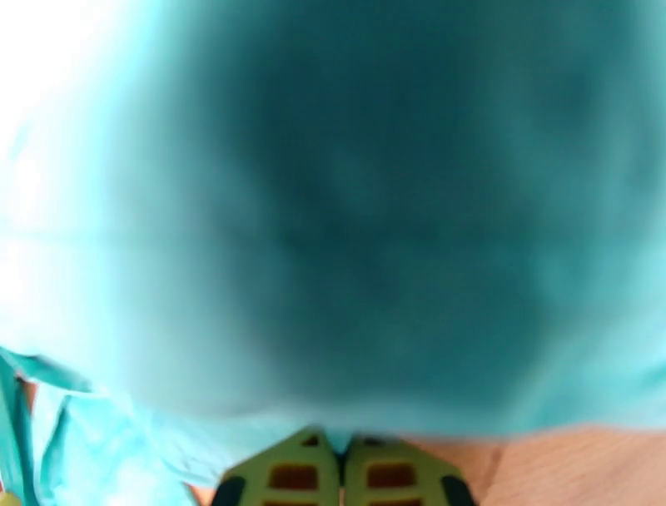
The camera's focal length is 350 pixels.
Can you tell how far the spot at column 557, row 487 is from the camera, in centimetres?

9.1 cm

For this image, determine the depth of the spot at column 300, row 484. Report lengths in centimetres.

7.2 cm

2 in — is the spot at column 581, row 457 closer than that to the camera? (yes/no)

No

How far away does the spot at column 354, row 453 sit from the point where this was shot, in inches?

2.8 in

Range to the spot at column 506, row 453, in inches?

4.1 in

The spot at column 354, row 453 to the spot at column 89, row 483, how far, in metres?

0.221 m

